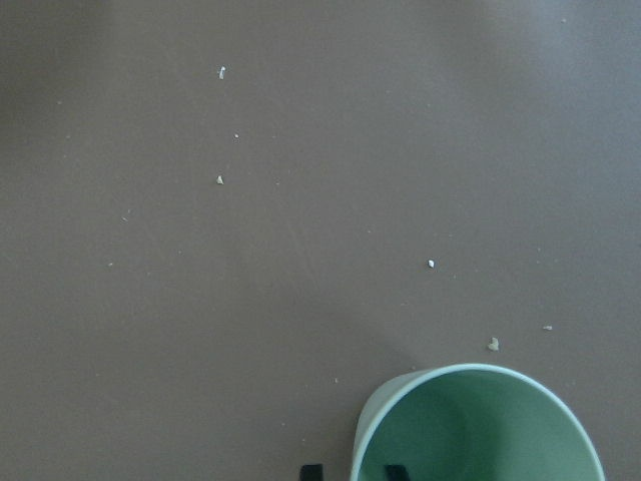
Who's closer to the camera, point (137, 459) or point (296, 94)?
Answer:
point (137, 459)
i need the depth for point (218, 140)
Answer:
approx. 24.1 centimetres
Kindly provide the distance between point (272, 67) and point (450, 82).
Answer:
approx. 9.5 centimetres
